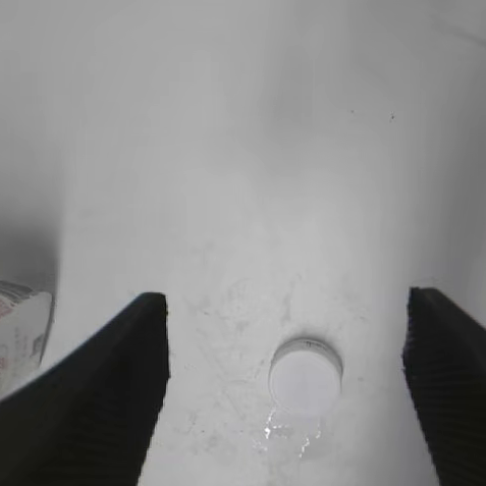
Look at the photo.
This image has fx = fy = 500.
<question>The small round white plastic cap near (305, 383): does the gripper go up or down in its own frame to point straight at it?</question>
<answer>For pointing at the small round white plastic cap near (305, 383), the required vertical shift in the gripper's frame is down.</answer>
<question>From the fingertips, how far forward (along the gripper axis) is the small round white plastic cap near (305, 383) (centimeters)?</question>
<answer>Around 10.7 cm forward.</answer>
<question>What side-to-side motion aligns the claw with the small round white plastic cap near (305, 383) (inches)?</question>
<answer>0.4 in right to line up with the small round white plastic cap near (305, 383).</answer>
